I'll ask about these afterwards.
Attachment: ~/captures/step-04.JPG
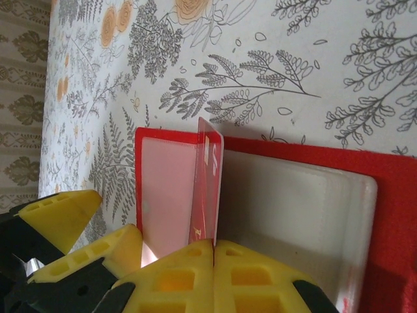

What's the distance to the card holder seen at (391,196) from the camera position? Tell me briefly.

The camera is 7.2 cm from the card holder seen at (391,196).

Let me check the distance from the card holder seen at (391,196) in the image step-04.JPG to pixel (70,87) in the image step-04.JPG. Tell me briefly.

About 40.2 cm apart.

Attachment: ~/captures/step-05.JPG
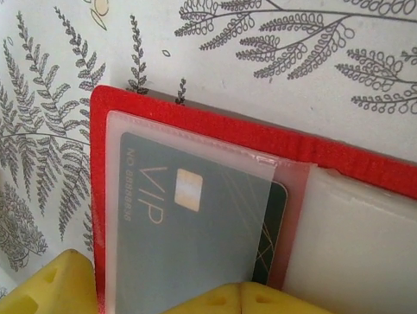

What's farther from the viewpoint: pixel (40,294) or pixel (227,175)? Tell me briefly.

The farther one is pixel (40,294).

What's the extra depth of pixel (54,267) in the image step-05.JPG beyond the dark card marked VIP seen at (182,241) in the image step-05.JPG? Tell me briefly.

Pixel (54,267) in the image step-05.JPG is farther by 2.5 cm.

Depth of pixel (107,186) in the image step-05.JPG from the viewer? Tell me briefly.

Around 11.8 cm.

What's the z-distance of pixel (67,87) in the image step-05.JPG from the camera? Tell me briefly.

The camera is 14.0 cm from pixel (67,87) in the image step-05.JPG.

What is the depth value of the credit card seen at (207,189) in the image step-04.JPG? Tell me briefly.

Depth: 10.5 cm.

